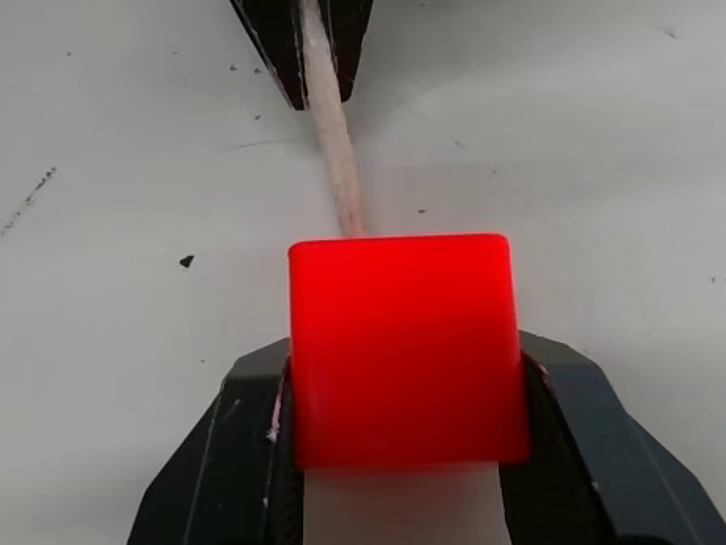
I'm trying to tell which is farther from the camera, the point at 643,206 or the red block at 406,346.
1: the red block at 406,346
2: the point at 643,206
2
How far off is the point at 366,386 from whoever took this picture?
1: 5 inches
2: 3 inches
2
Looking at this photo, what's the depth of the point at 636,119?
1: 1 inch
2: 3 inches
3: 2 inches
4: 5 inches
4
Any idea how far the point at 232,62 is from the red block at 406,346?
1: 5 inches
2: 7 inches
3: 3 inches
3
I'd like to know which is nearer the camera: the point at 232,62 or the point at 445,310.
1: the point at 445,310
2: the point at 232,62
1
